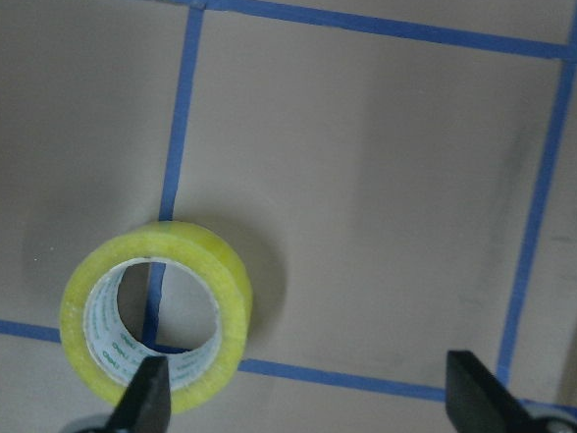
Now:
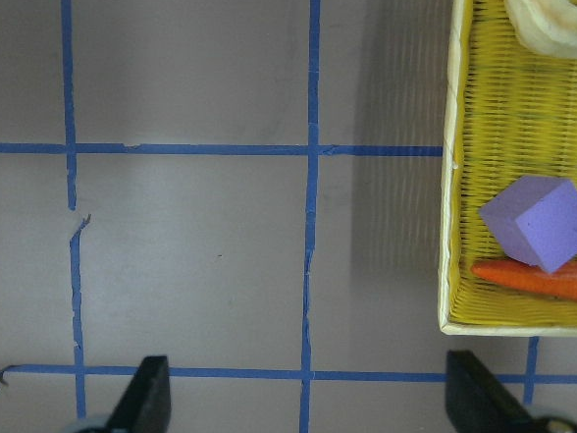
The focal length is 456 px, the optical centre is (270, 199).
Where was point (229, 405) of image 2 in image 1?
out of view
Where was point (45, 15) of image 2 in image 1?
[141, 160]
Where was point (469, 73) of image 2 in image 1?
out of view
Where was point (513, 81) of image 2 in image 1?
out of view
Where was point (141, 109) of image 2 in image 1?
[259, 311]
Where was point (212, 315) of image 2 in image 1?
out of view
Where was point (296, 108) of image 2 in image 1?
[485, 343]
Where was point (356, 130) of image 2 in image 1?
[566, 384]
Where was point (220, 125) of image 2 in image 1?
[370, 350]
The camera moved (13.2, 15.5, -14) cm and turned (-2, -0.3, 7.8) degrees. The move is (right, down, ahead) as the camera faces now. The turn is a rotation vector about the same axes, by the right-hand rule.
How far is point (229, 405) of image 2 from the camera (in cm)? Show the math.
Match in image 1: out of view, so can't triangulate
Depth ≈ 49.2 cm
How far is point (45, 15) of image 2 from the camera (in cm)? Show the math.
Match in image 1: (141, 160)
Lens distortion: small
Without the rotation = (141, 160) rotated by (2, 0.3, -7.8) degrees = (138, 162)
Parallax in y = 162 - 15 = 147 px
Pixels from centre = 162 - 199 = -37 px
Depth = (focal length · move down - pixels from centre · move ahead) / parallax = (456 · 15.5 - (-37) · (-14)) / 147 = (7068 - 518) / 147 = 6550 / 147 = 44.6 cm
